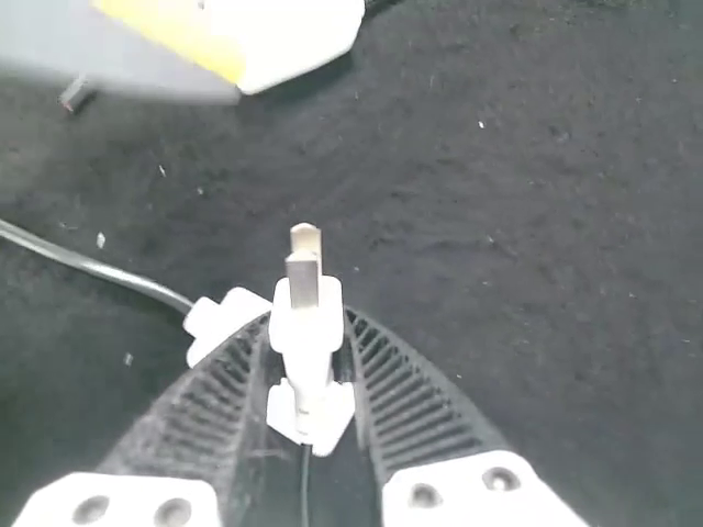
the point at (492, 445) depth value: 8.4 cm.
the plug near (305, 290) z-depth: 10.6 cm.
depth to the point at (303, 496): 15.3 cm.
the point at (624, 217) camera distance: 19.3 cm.
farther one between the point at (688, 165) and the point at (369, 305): The point at (688, 165).
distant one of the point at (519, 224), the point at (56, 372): The point at (519, 224).
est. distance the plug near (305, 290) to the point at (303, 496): 8.1 cm.
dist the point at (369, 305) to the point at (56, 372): 9.9 cm.
